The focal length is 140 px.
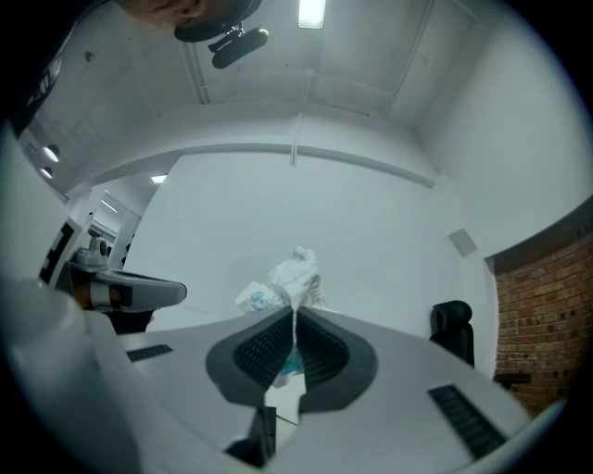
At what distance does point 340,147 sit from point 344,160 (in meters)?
0.107

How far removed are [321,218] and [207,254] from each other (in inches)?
24.20

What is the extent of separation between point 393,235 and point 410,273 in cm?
23.5

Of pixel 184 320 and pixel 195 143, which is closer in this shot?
pixel 184 320

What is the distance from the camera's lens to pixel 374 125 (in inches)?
46.73

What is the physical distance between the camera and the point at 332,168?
89.9 centimetres

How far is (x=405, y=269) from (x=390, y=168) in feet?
2.595

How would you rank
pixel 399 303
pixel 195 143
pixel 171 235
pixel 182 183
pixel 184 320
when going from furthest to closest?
pixel 195 143, pixel 182 183, pixel 171 235, pixel 399 303, pixel 184 320

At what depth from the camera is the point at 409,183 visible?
927 millimetres

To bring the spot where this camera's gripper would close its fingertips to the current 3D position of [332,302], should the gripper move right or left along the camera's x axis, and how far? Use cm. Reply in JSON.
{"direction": "right", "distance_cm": 15.4}

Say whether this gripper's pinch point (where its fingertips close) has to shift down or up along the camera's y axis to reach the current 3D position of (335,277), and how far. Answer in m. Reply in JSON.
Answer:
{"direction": "down", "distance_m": 0.131}

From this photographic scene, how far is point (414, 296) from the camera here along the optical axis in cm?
58.8

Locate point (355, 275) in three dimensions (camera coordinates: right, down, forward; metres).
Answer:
(0.269, 0.181, 0.626)

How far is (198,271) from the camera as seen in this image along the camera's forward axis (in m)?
0.583

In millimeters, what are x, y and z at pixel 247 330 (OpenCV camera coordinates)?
(-27, 50, 64)

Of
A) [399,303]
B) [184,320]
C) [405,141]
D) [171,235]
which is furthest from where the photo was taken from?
[405,141]

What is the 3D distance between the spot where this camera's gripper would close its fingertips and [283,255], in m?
0.543

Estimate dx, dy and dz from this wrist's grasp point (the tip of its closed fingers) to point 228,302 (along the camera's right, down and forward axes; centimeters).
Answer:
(-30.4, 23.3, 43.8)

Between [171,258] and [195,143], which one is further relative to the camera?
[195,143]

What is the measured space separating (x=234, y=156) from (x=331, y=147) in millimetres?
721

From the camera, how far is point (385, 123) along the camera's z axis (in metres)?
1.257

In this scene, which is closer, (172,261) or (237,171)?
(172,261)

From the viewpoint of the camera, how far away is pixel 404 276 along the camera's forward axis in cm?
63.2

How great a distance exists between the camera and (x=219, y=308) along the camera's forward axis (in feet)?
1.736

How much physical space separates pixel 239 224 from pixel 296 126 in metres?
1.021

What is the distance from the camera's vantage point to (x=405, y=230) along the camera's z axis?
745 mm

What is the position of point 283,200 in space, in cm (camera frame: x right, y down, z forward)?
(-8.4, -20.9, 76.8)
